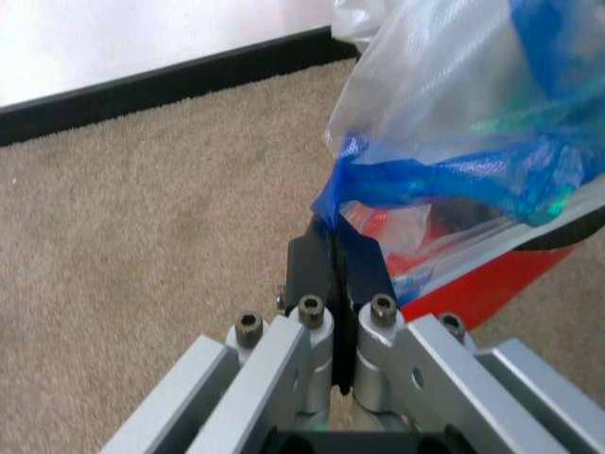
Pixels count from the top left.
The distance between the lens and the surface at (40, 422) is 32.6 centimetres.
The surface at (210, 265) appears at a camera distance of 38.5 centimetres.
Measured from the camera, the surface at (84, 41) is 44.1 centimetres away.
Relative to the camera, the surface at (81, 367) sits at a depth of 34.8 centimetres.
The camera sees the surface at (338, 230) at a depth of 12.7 centimetres.
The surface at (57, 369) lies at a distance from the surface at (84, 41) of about 33.8 centimetres.
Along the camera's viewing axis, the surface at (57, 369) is 34.9 centimetres out.
